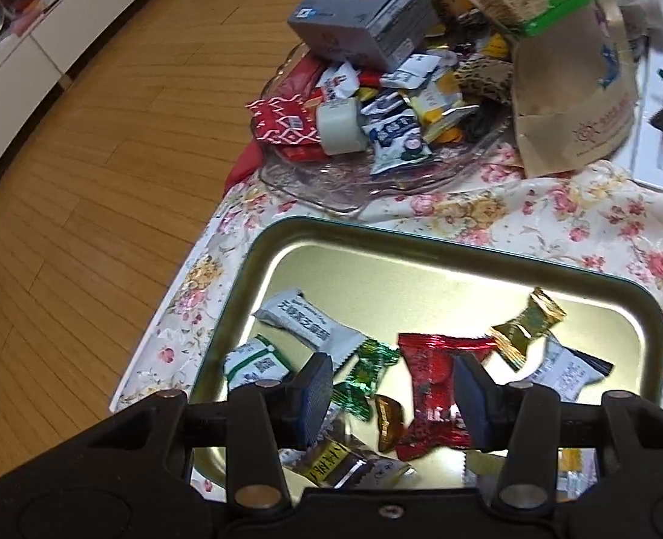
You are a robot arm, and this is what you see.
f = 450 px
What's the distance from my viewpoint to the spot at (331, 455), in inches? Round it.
Estimated at 10 inches.
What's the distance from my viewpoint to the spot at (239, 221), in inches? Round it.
Estimated at 15 inches.
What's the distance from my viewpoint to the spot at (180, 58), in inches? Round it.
Estimated at 46 inches.
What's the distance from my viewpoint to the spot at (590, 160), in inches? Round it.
Estimated at 12 inches.
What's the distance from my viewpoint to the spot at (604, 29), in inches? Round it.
Estimated at 10 inches.
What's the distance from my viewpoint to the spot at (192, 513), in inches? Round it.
Estimated at 2 inches.
